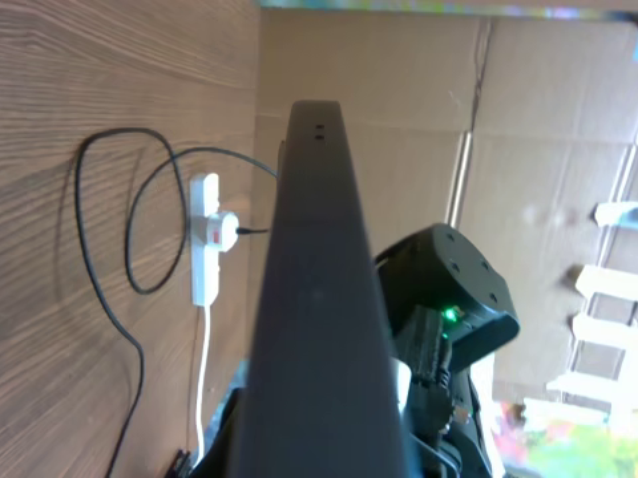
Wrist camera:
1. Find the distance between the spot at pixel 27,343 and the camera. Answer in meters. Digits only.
0.311
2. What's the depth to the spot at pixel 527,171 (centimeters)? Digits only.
89.2
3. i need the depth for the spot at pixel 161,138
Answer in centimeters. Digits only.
49.1
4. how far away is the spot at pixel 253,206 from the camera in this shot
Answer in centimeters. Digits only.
95.7
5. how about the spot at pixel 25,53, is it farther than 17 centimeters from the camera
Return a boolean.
True
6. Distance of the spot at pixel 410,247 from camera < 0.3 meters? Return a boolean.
True
